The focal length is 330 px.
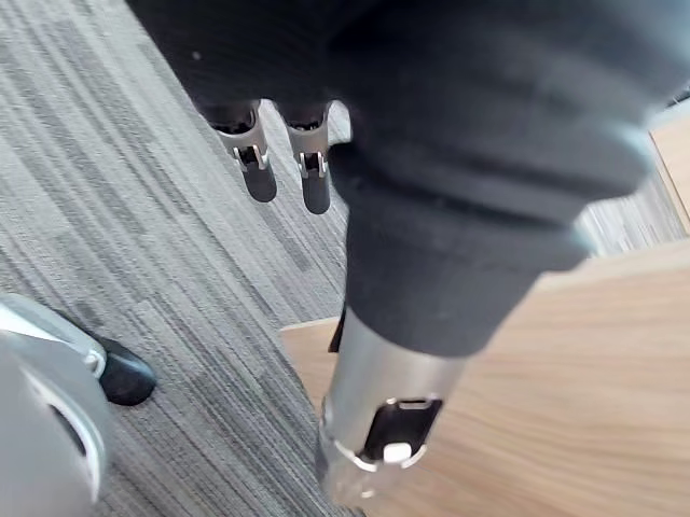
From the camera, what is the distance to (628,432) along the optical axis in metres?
0.177

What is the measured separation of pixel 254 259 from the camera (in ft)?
2.035

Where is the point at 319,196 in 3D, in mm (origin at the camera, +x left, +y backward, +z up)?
(23, -219, 48)

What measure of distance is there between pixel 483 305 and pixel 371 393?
42 mm

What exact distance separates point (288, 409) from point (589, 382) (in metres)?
0.521

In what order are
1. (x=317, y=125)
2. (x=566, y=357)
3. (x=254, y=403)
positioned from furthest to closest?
(x=254, y=403) → (x=566, y=357) → (x=317, y=125)

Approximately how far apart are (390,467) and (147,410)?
514 mm

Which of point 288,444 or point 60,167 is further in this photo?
point 288,444

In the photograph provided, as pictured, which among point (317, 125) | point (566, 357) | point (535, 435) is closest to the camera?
point (317, 125)

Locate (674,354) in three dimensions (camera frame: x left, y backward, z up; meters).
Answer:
(-0.146, -0.148, -0.040)

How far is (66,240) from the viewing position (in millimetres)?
471

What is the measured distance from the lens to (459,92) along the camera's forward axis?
41mm

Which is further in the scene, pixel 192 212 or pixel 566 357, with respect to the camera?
pixel 192 212

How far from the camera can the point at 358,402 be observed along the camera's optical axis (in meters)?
0.091

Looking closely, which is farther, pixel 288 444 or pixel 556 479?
pixel 288 444

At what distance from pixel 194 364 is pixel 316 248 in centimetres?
31.7

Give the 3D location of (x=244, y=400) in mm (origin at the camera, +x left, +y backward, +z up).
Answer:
(189, -559, -227)

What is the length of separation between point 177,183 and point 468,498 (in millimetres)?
616

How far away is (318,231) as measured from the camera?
2.331ft

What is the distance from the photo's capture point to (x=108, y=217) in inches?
19.94

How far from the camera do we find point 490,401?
0.246m

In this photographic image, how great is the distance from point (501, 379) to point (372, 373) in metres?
0.192

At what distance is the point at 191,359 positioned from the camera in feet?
1.737
